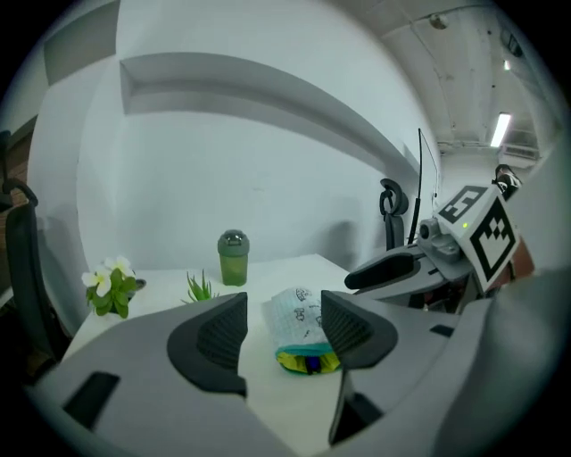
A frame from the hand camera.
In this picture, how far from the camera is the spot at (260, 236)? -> 582 millimetres
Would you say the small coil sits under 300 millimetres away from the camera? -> not in frame
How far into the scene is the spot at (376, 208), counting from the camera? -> 981 millimetres
